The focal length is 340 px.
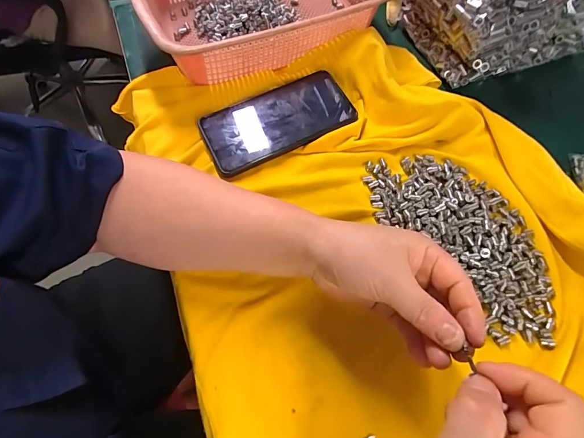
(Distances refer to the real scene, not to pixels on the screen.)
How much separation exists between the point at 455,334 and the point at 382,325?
0.296 feet

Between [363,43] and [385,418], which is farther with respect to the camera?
[363,43]

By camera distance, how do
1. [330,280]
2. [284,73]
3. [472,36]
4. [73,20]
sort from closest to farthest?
[330,280]
[472,36]
[284,73]
[73,20]

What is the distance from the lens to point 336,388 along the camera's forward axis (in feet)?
0.88

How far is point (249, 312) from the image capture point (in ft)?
0.93

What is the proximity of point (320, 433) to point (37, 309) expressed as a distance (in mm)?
207

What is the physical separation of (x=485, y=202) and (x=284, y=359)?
241mm

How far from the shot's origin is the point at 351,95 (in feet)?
1.24

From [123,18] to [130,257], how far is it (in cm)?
37.3

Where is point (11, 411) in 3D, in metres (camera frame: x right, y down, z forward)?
(-0.150, 0.103, 0.183)

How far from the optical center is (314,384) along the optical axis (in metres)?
0.27

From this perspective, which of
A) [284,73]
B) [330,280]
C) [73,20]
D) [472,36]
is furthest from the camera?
[73,20]

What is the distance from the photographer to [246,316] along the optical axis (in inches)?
11.09

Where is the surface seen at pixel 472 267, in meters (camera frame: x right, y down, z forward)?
(0.156, 0.041, 0.302)

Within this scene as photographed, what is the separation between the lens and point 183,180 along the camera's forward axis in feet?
0.86

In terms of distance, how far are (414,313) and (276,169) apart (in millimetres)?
195

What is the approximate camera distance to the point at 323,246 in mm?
234

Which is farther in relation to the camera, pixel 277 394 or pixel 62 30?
pixel 62 30

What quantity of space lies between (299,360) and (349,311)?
0.06 meters

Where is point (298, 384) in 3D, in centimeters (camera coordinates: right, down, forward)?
(0.4, 12.5, 26.7)

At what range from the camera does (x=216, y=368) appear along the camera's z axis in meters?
0.27

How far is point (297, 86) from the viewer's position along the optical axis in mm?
373

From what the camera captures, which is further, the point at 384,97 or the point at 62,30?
the point at 62,30
